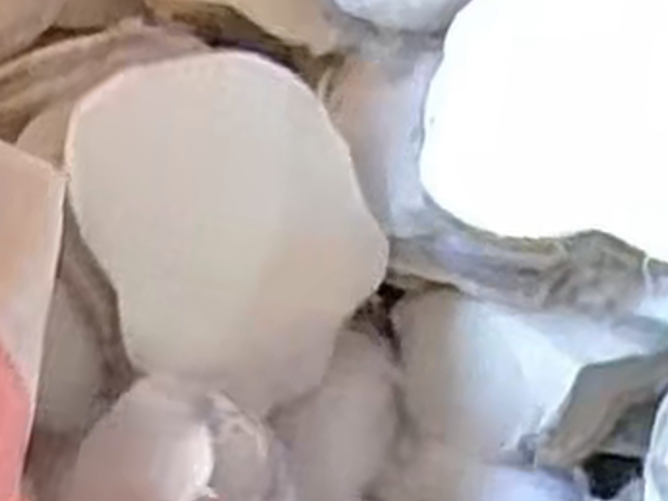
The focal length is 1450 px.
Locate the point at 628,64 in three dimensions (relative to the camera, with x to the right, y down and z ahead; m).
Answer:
(0.142, -0.090, 0.697)

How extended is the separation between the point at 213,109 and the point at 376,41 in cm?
11.4

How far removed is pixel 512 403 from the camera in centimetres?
72.4

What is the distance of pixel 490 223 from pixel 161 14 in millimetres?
239

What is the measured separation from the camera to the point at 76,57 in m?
0.76

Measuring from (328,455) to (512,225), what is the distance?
16.7 cm

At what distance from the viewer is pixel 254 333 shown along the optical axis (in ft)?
2.35

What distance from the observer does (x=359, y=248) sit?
0.73 meters

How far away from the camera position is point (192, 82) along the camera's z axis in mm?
712

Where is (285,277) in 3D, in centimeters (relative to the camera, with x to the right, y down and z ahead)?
(-2.4, 1.3, 72.1)

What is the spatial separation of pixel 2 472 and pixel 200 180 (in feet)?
0.68

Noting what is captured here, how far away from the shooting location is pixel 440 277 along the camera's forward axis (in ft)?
2.50

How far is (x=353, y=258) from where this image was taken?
0.73 meters

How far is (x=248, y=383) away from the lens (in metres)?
0.72

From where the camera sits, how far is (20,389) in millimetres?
575

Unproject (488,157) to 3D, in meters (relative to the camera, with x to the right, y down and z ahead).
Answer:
(0.075, -0.045, 0.701)
